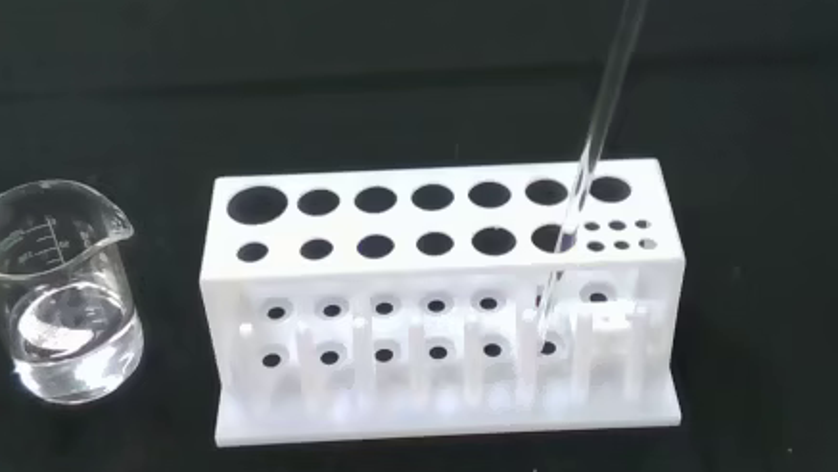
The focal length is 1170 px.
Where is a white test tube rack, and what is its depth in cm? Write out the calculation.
Location: (371, 296)
Endpoints: (207, 312), (680, 291)
Apparent span = √((680 − 207)² + (312 − 291)²) = 473 px
Physical span ≈ 22.8 cm
Depth = focal length × physical span / apparent span = 1170 × 22.8 / 473 = 56.4 cm
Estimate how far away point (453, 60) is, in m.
0.817
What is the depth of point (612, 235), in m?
0.563
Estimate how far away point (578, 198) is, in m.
0.543
